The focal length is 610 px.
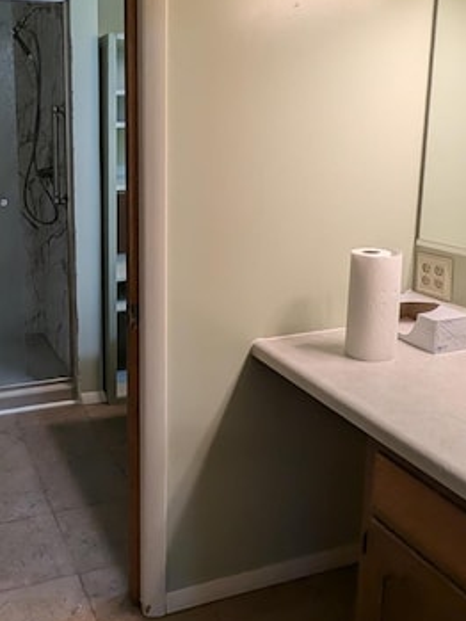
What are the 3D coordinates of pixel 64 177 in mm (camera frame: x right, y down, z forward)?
(-855, -681, 2904)

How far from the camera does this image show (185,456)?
5.82 ft

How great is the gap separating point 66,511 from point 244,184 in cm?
142

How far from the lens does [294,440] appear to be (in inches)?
76.8

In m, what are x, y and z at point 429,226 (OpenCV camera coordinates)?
(0.55, -0.26, 1.91)

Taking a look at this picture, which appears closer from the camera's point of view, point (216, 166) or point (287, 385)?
point (216, 166)

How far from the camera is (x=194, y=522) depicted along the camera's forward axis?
6.11 ft

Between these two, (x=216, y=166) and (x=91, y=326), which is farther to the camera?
(x=91, y=326)

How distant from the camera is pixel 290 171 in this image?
5.52ft

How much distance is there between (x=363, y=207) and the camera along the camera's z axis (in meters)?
1.84

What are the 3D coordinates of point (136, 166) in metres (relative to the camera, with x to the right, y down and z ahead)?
(-0.25, -0.37, 1.49)

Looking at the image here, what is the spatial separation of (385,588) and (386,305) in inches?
24.1

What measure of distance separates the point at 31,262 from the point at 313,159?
91.7 inches

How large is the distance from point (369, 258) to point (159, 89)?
651mm

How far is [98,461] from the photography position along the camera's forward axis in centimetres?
261

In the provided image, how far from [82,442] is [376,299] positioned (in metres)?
1.67

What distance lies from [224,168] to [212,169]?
0.04 metres

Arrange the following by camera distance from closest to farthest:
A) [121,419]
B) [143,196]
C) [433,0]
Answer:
[143,196] < [433,0] < [121,419]

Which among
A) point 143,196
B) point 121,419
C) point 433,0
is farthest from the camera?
point 121,419

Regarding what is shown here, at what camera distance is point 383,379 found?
1.53 m

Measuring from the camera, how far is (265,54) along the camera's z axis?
1547mm

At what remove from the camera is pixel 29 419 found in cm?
290

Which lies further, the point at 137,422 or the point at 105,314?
the point at 105,314
